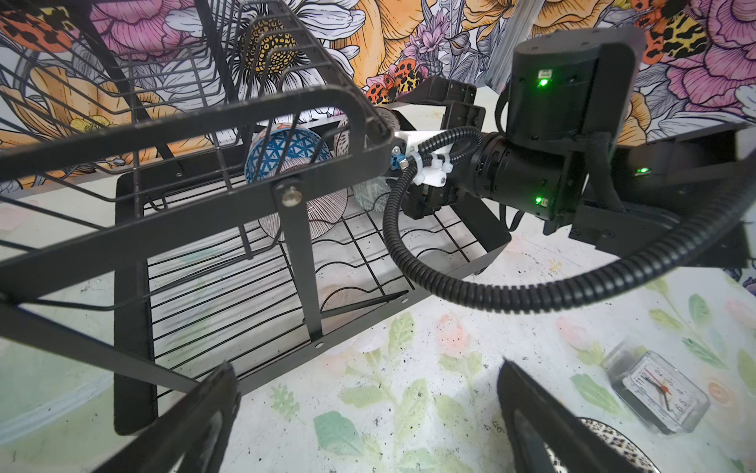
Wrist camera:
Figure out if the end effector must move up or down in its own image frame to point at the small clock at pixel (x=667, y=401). Down
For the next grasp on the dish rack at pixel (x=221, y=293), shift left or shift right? Left
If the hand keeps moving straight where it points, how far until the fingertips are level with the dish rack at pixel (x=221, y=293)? 7.7 in
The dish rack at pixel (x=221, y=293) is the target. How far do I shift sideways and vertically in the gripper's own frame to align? 6.9 in left; 4.8 in down
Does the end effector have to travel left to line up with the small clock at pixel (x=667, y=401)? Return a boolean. False
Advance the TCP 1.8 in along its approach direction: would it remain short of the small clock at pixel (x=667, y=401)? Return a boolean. True
